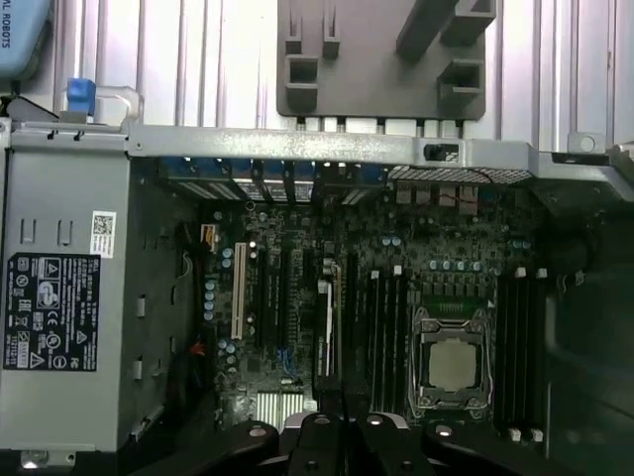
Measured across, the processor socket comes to 2.9 in.
